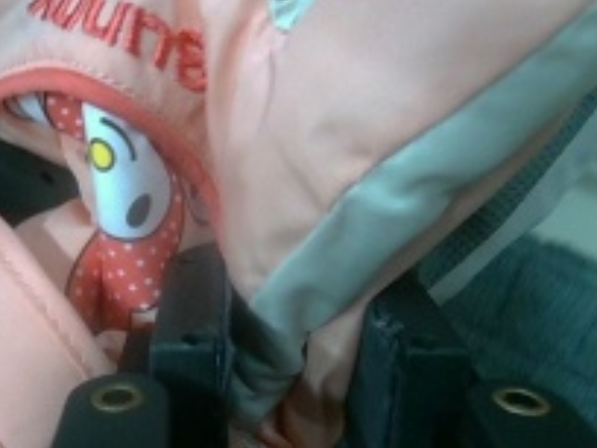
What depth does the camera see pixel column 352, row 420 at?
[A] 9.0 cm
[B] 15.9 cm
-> [A] 9.0 cm
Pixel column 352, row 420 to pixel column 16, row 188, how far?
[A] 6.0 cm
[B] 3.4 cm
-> [A] 6.0 cm
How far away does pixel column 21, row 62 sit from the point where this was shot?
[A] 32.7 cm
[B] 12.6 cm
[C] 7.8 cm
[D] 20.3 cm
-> [C] 7.8 cm
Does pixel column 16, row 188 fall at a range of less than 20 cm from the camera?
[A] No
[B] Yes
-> [B] Yes
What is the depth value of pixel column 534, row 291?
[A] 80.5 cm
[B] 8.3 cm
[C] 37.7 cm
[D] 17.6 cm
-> [D] 17.6 cm
